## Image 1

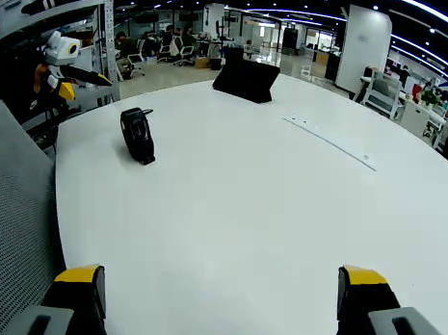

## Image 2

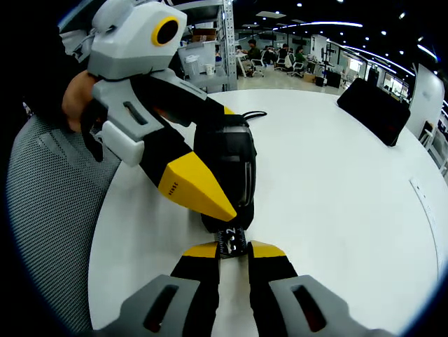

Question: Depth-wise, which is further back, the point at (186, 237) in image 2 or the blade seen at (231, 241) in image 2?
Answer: the point at (186, 237) in image 2

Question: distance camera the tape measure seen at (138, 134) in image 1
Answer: 34.1 centimetres

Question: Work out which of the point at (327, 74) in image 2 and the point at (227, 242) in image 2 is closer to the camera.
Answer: the point at (227, 242) in image 2

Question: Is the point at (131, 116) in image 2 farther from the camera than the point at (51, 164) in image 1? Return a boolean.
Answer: false

